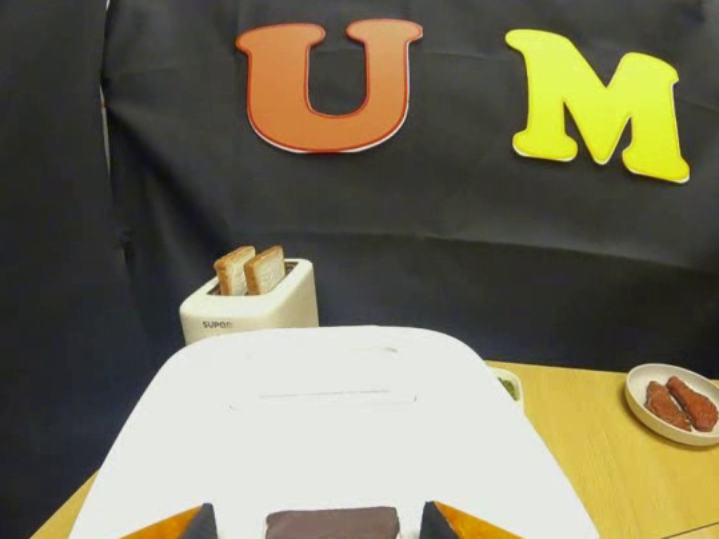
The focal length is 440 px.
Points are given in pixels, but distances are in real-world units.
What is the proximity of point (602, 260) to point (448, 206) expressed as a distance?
29.9 centimetres

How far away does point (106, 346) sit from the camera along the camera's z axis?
2.316 feet

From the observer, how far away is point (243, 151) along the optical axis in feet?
2.33

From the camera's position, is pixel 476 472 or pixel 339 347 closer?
pixel 476 472

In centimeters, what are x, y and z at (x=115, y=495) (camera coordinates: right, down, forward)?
(-11.3, 11.2, 14.4)

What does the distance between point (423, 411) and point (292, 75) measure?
685 millimetres

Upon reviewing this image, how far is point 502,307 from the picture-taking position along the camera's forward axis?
0.73 m

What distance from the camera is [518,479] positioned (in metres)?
0.16

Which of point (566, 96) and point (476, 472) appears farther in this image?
point (566, 96)

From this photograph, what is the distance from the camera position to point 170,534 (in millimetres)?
103

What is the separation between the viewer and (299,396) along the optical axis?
0.766ft

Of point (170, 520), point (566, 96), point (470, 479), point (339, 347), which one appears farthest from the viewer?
point (566, 96)

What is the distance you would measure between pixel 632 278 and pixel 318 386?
26.97 inches

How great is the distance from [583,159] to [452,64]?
11.25 inches

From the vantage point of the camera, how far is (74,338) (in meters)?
0.64

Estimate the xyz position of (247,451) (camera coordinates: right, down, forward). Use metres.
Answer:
(-0.056, 0.101, 0.186)

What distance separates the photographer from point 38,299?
578 mm
